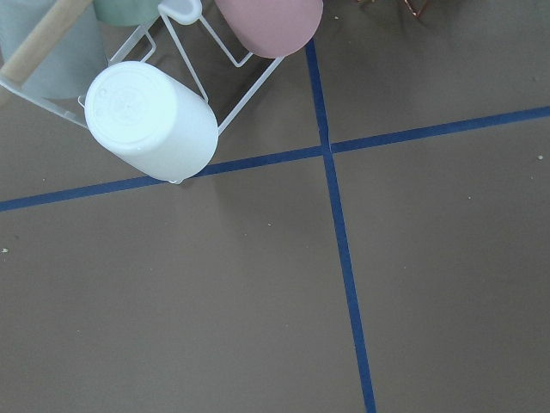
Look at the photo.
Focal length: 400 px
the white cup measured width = 61 millimetres.
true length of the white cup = 101 millimetres.
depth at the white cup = 238 millimetres.
